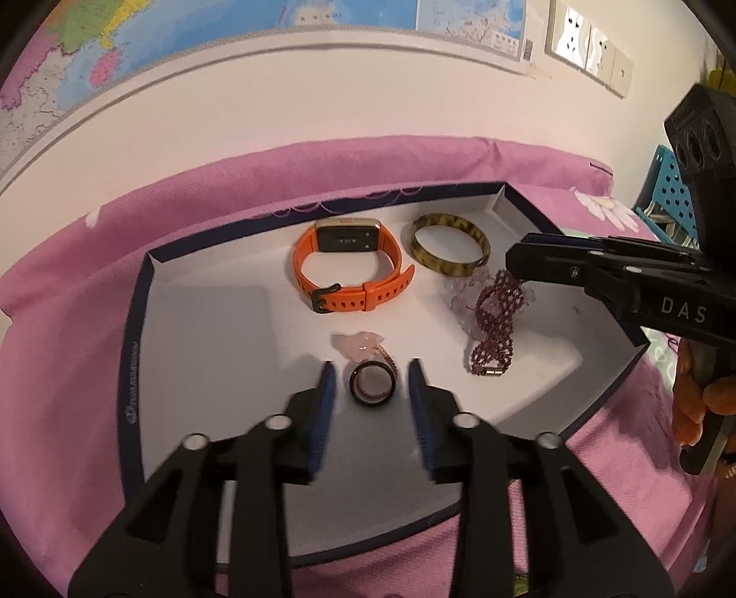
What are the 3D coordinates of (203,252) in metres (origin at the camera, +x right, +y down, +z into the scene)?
(-0.114, -0.030, 0.166)

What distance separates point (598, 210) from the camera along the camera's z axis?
0.913 feet

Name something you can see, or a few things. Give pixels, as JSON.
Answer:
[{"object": "wall map", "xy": [137, 50]}]

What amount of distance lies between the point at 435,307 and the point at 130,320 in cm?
18.0

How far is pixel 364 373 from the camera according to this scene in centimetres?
13.4

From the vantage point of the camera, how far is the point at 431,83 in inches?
8.39

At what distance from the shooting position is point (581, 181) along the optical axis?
0.336 metres

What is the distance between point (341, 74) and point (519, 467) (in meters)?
0.279

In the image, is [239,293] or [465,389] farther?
[239,293]

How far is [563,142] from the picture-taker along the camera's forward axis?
1.003 feet

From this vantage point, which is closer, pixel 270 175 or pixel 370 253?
pixel 370 253

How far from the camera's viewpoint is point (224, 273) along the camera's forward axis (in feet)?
0.555

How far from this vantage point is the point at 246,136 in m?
0.203

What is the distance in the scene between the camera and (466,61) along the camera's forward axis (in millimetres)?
199

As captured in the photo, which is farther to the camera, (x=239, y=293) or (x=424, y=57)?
(x=424, y=57)

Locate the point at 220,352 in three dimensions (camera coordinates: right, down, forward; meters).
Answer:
(-0.082, 0.030, 0.136)

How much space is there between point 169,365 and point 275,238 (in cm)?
10.7

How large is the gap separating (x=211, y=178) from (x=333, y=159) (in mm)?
110
